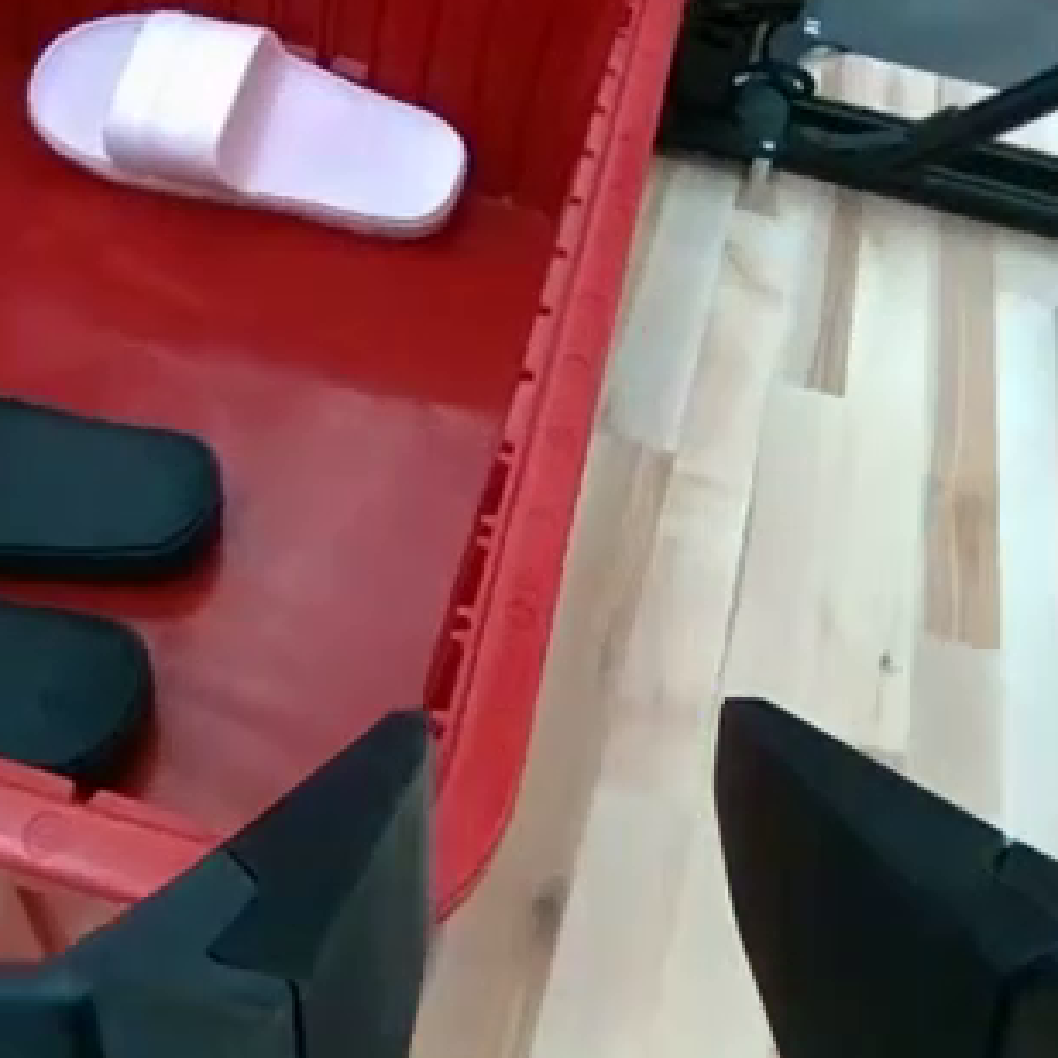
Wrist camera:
Compared with the black slide at (8, 486), which side edge of the frame is the pink slide at (176, 101) closer to, left or right?
=> right
If y coordinates were measured upward from the bottom edge of the photo, which of the pink slide at (176, 101) or the black slide at (8, 486) would have the smaller y?
=> the black slide
A vertical partition drawn in the image halfway between the pink slide at (176, 101) and the black slide at (8, 486) splits the picture in two. Which part holds the black slide at (8, 486): left or right?
=> left
